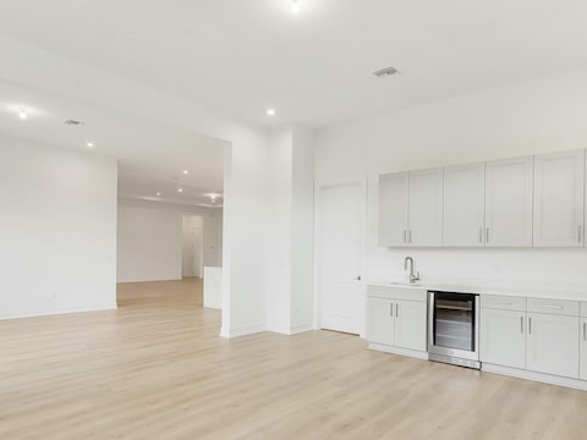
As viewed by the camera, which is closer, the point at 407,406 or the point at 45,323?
the point at 407,406

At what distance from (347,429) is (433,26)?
3354 mm

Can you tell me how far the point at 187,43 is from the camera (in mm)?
3847

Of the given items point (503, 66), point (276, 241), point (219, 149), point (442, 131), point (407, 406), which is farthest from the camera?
point (219, 149)

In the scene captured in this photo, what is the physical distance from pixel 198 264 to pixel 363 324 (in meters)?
13.2

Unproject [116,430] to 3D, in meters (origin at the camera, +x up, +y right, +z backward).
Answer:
(-1.50, -1.26, -2.86)

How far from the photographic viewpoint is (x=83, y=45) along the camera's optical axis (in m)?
3.91

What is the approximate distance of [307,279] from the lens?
21.1ft

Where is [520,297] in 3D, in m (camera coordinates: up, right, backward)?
(-0.80, 2.33, -4.16)

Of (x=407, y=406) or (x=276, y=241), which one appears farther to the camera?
(x=276, y=241)

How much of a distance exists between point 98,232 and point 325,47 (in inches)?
254

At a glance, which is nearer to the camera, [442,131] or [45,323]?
[442,131]

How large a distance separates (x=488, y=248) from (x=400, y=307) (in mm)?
1261

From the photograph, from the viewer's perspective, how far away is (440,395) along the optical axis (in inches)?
143

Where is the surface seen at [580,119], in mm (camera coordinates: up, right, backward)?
(1080, 3071, -4340)

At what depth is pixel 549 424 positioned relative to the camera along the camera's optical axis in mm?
3055

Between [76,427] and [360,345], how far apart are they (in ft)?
11.6

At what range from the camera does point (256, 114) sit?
5.89 m

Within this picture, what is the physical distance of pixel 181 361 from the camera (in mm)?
4613

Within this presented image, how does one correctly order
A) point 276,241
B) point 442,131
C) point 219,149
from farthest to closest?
1. point 219,149
2. point 276,241
3. point 442,131

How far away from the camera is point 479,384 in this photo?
395 centimetres

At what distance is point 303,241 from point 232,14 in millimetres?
3717

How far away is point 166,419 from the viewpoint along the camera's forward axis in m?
3.06
